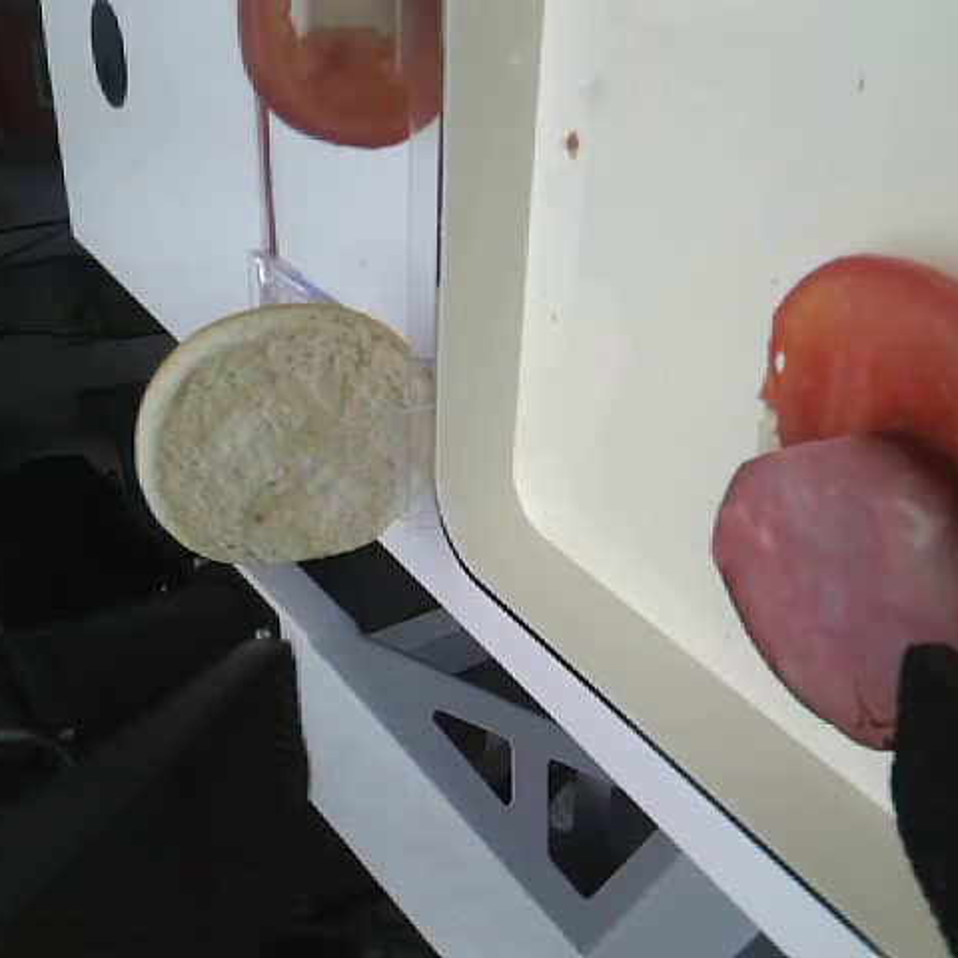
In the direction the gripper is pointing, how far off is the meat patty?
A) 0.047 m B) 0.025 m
A)
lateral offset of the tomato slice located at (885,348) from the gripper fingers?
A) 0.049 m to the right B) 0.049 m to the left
A)
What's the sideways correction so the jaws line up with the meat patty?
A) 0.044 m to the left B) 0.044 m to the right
B)
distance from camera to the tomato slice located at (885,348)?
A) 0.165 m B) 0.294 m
A)
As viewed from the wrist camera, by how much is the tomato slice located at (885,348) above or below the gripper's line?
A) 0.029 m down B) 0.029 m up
B)
